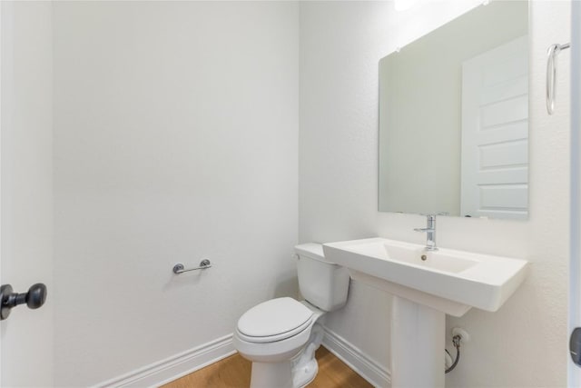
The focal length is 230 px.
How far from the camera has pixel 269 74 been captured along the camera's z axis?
1738 mm

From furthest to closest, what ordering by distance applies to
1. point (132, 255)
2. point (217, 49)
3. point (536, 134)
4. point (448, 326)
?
1. point (217, 49)
2. point (132, 255)
3. point (448, 326)
4. point (536, 134)

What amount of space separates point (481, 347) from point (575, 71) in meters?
1.03

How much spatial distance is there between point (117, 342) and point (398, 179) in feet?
5.56

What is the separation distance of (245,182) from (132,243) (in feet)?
2.45

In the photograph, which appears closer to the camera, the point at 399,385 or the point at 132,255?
the point at 399,385

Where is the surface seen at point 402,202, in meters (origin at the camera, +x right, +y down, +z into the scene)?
(0.58, 0.04, 1.20)

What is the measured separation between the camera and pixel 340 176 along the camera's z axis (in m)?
1.53

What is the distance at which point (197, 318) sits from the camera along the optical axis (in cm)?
145

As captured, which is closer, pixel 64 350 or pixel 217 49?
pixel 64 350

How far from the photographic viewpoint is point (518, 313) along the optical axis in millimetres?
829

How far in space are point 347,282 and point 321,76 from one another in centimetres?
142

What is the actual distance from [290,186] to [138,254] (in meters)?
1.09

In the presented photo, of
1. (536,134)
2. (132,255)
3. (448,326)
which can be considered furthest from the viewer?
(132,255)

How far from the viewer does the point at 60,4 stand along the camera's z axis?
1067mm

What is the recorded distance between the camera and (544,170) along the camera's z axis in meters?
0.77

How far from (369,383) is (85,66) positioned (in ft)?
7.26

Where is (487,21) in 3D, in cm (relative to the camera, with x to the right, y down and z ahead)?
(77, -68, 92)

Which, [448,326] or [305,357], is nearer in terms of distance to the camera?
[448,326]

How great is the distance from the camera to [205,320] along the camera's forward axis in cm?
148

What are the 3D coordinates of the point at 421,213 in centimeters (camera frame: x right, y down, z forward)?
(63, 9, 112)

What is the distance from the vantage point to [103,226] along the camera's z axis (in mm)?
1175

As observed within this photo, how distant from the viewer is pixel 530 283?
798 mm
